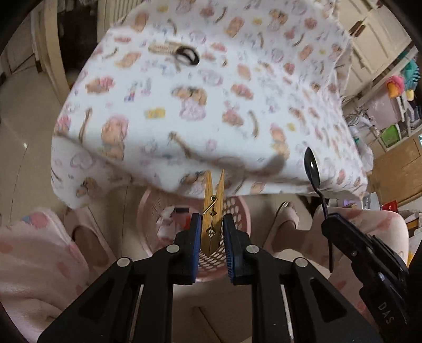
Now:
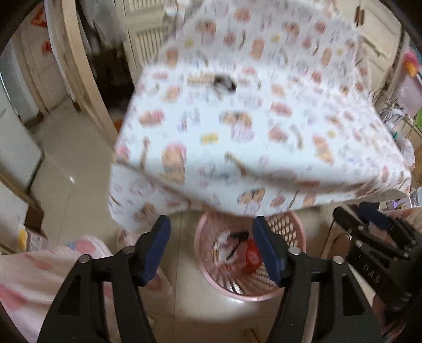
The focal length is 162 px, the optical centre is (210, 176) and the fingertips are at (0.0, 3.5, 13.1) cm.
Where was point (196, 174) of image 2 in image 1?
[136, 152]
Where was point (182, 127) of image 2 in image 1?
[130, 97]
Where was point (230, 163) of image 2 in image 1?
[173, 144]
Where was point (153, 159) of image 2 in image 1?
[92, 132]
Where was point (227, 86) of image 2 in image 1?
[189, 59]
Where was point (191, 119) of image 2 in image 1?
[141, 90]
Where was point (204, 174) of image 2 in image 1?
[145, 153]
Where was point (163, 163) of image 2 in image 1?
[102, 138]
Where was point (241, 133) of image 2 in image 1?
[192, 111]
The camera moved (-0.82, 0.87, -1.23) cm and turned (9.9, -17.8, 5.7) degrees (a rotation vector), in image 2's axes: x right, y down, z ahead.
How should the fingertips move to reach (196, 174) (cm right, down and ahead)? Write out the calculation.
Same point in image 1: (136, 152)
Lens distortion: too large to triangulate
Depth ≈ 15.3 cm
Right of the camera = (x - centre x) × depth / focal length = (196 - 210) × 15.3 / 162 = -1.3 cm
Down from the camera = (y - centre y) × depth / focal length = (174 - 176) × 15.3 / 162 = -0.2 cm
Offset = (right, down, depth) - fingertips = (-1.3, -0.2, 15.3) - (0.0, 3.5, 13.1) = (-1.3, -3.7, 2.2) cm
Between the fingers? no
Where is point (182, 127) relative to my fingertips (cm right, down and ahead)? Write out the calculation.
Same point in image 1: (130, 97)
Lens distortion: too large to triangulate
Depth ≈ 16.6 cm
Right of the camera ≈ -2.9 cm
Down from the camera ≈ -5.2 cm
Offset = (right, down, depth) - fingertips = (-2.9, -5.2, 16.6) - (0.0, 3.5, 13.1) = (-2.9, -8.7, 3.5) cm
Between the fingers? no
